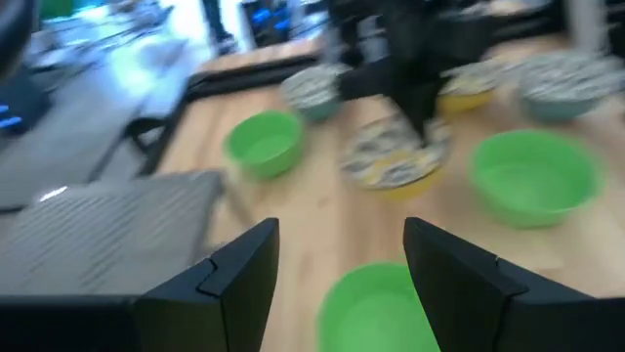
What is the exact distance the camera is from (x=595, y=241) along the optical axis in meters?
0.315

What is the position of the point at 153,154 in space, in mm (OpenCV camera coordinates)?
(-292, -46, 572)

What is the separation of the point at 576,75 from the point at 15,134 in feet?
13.059

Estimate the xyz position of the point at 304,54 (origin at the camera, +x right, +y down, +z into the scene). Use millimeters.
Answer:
(-24, -285, 721)

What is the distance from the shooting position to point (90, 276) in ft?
0.814

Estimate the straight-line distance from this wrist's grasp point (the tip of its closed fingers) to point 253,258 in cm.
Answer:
4.1

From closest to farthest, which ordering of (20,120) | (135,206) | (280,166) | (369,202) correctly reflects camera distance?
(135,206) < (369,202) < (280,166) < (20,120)

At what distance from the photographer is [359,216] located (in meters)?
0.398

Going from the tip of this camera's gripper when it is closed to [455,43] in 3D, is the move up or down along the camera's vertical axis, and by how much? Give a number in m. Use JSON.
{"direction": "up", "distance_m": 0.141}

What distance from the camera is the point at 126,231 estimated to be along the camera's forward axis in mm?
274

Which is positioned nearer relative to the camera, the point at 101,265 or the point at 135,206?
the point at 101,265

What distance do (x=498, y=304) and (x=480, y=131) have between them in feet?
1.470

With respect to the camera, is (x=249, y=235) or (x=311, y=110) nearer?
(x=249, y=235)

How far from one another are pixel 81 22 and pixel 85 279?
4915 mm

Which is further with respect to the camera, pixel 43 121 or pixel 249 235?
pixel 43 121

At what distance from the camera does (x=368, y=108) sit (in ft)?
1.780

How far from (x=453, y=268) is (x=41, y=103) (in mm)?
4126

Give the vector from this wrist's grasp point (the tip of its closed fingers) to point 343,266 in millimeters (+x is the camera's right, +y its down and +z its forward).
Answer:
(22, 79, 248)

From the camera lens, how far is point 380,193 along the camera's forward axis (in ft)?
1.330

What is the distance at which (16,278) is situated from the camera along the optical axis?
262 millimetres

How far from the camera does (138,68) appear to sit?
3325 millimetres

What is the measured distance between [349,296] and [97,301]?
0.307 meters

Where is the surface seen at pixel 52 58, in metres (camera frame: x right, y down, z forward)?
(-3.141, -1.447, 3.745)

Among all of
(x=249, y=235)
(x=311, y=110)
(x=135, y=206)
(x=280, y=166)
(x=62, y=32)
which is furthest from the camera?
(x=62, y=32)

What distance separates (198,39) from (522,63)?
12.270ft

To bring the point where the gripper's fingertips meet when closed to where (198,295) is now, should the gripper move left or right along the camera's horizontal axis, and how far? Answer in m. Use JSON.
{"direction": "left", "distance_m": 0.031}

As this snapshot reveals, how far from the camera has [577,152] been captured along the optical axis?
0.337 meters
